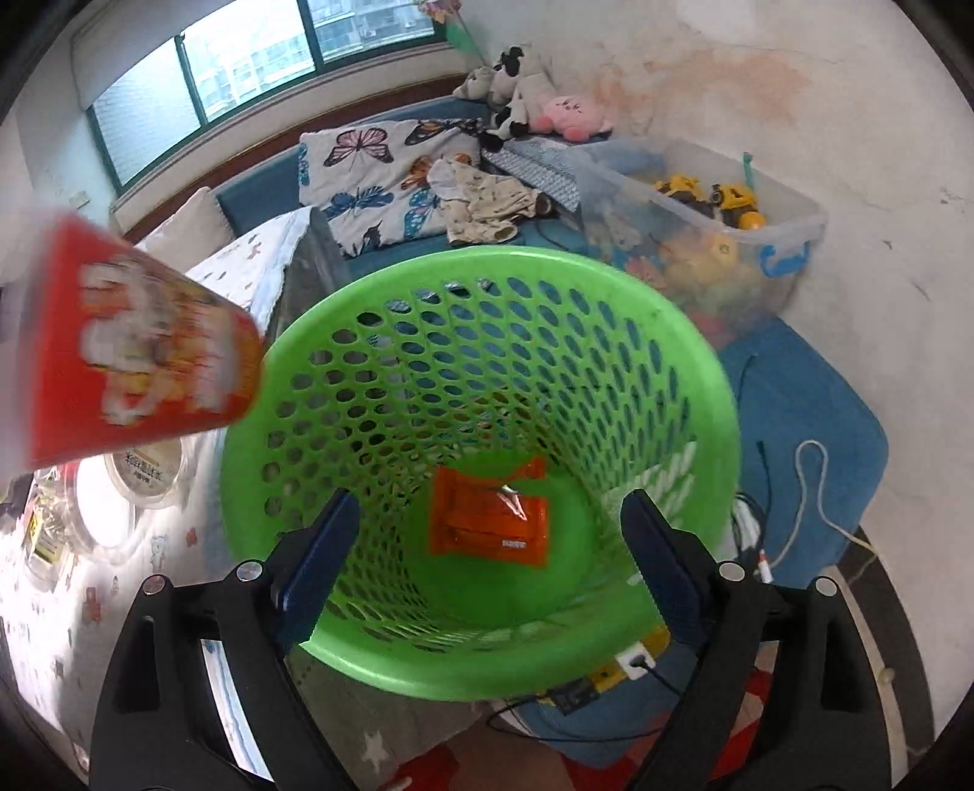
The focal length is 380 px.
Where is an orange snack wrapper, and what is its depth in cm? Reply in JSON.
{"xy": [487, 515], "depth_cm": 35.3}
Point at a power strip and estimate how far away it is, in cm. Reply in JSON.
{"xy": [609, 676], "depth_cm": 26.3}
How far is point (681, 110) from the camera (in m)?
0.567
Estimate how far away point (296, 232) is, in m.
0.411
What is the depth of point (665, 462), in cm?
20.1
